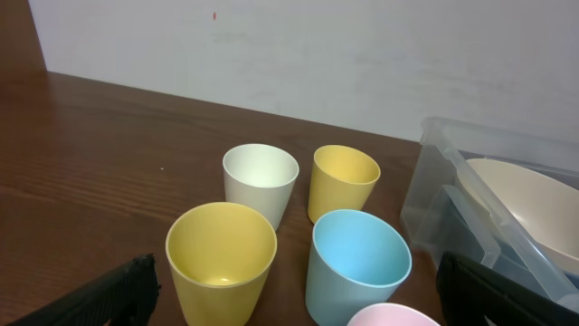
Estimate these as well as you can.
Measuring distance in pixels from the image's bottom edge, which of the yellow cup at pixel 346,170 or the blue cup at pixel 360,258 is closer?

The blue cup.

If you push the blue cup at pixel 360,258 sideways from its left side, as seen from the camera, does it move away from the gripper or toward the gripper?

Away from the gripper.

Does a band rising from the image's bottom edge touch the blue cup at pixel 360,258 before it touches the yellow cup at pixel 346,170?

Yes.

